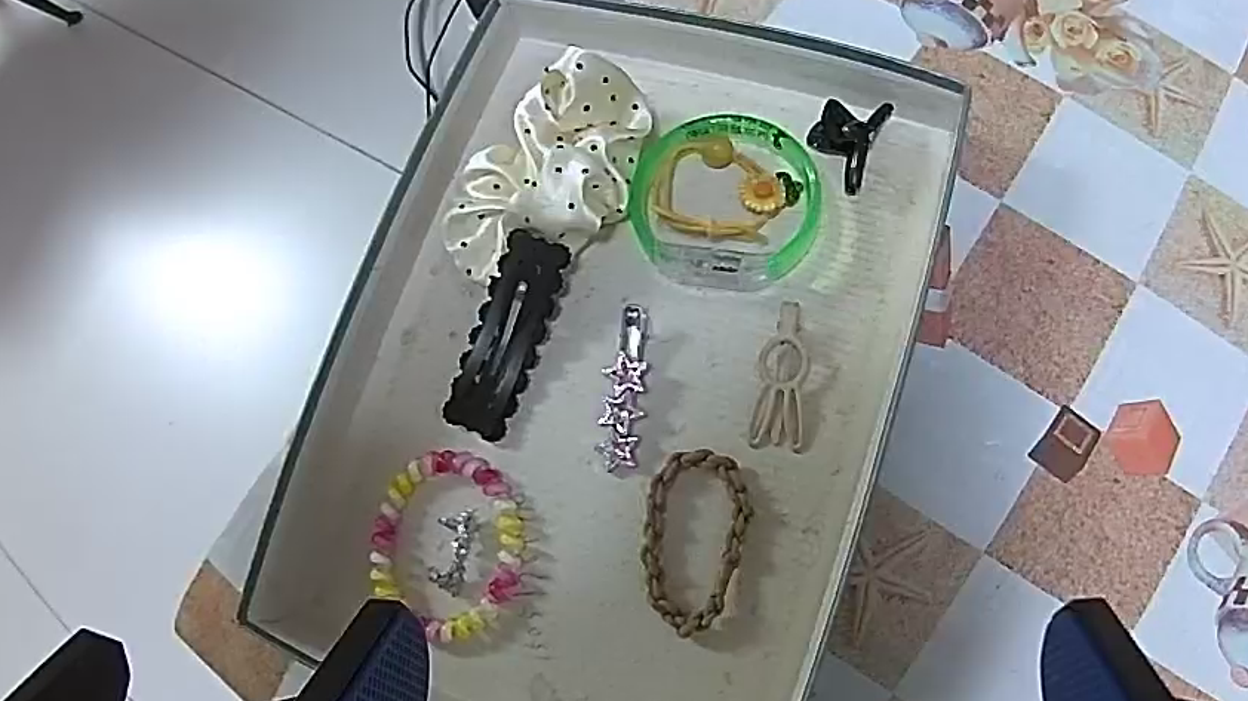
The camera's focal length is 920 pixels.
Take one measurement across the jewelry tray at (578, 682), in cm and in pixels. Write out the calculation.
Physical size: about 21.6 cm
Opposite edges: (353, 292), (876, 466)
Apparent size = sqrt((876 - 353)^2 + (466 - 292)^2) = 551 px
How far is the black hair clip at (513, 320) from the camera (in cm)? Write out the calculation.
Physical size: about 7.9 cm
Opposite edges: (470, 430), (546, 239)
Apparent size = sqrt((546 - 470)^2 + (430 - 239)^2) = 206 px
Distance from the camera = focal length * physical size / apparent size = 920 * 7.9 / 206 = 35.3 cm
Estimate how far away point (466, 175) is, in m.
0.35
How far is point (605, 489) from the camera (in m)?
0.34
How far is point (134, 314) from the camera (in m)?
1.03
